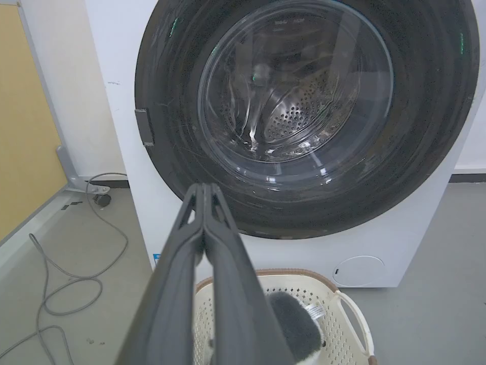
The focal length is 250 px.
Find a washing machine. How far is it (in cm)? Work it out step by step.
Position in the image: (298, 102)
Opposite edges: (119, 143), (463, 143)
Size in the image = 463 - 119 = 344 px
Actual size: about 60.0 cm
Depth = focal length * actual size / size in the image = 250 * 60.0 / 344 = 43.6 cm
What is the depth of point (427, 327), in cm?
52.8
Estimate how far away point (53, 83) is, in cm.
97.9
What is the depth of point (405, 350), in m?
0.494
